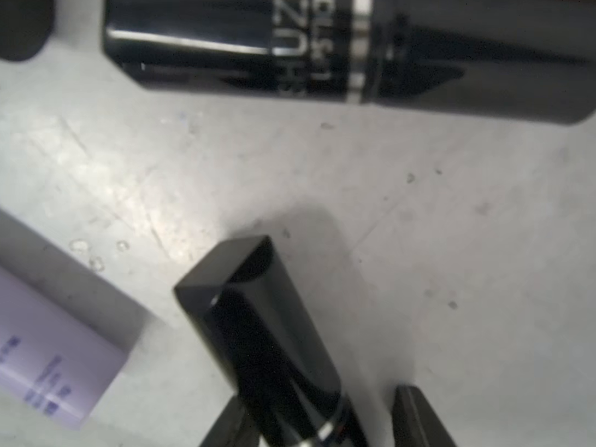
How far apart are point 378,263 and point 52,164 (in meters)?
0.07

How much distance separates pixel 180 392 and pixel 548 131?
0.10 m

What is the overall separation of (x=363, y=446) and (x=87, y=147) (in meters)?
0.09

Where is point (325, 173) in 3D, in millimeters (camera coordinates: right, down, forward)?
(6, -10, 75)

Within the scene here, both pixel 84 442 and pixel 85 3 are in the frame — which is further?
pixel 84 442

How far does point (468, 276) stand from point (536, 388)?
0.123ft

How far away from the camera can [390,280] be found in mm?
83

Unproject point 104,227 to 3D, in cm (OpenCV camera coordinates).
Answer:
(-4.1, 0.0, 8.3)

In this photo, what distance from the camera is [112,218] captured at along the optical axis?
0.08 metres

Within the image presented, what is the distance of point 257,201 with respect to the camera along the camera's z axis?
3.09 inches

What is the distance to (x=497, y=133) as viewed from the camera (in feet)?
0.23

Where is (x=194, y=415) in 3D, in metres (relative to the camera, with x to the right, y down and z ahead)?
(-0.026, 0.046, 0.101)

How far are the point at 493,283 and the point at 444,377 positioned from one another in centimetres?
2.7

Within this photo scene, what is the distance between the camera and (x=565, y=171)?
7.2 cm

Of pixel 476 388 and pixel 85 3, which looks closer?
pixel 85 3

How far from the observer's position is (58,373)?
81mm

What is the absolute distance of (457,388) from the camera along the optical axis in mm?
93

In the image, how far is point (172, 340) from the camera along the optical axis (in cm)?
9.3

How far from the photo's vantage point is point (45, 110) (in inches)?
2.93

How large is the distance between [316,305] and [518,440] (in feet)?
0.22
